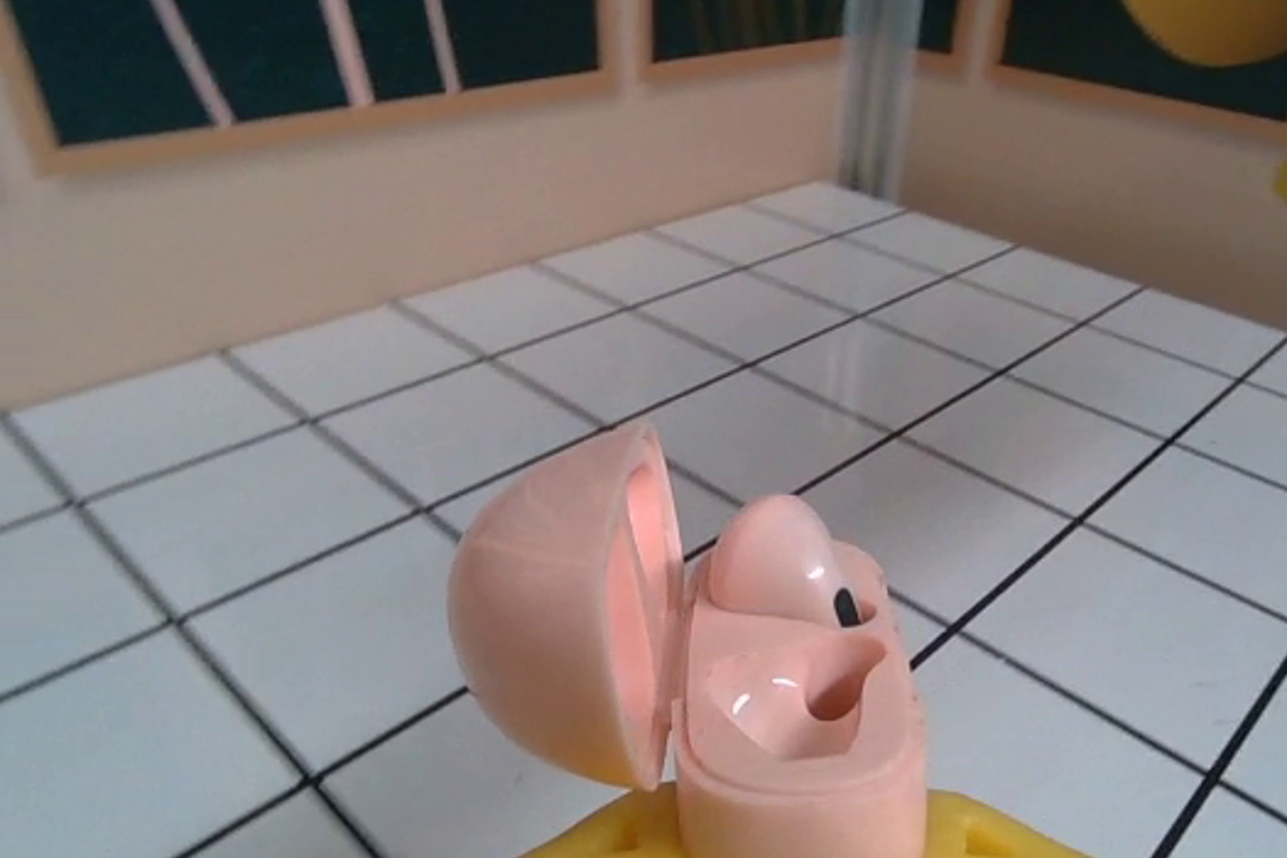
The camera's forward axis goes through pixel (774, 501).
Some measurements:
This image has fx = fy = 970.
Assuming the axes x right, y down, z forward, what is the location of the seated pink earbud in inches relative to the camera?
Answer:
[0.0, 0.2, 3.6]
